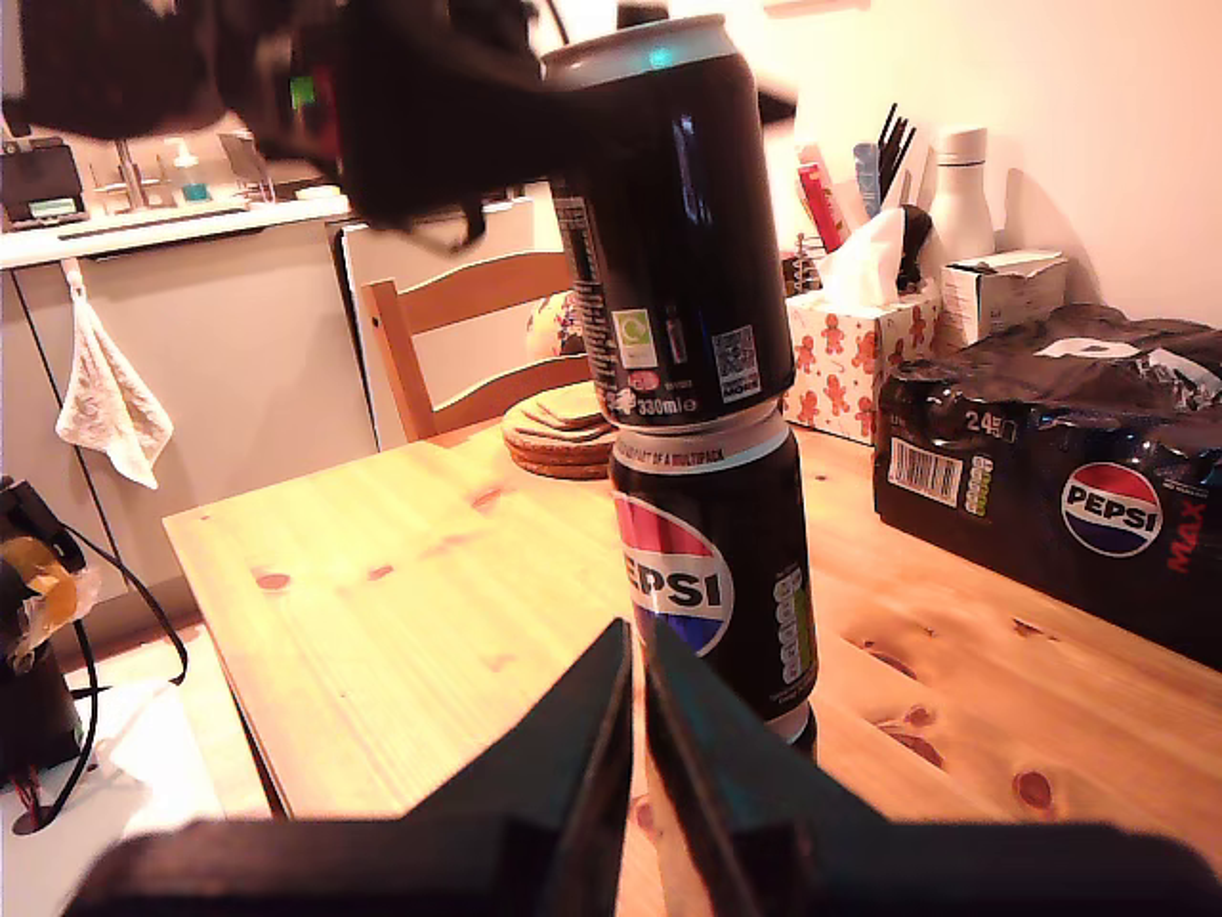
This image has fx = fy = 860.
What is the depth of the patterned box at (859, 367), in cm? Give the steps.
True span ≈ 12.4 cm
Edge pixels: (857, 439), (862, 308)
Span in the image = √((862 - 857)² + (439 - 308)²) = 131 px
Depth = focal length · true span / span in the image = 860 · 12.4 / 131 = 81.4 cm
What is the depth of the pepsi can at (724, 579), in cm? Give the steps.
True span ≈ 6.0 cm
Edge pixels: (631, 593), (805, 568)
Span in the image = √((805 - 631)² + (593 - 568)²) = 176 px
Depth = focal length · true span / span in the image = 860 · 6.0 / 176 = 29.3 cm
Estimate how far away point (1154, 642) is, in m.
0.51
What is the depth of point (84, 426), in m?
1.76
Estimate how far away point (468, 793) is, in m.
0.08
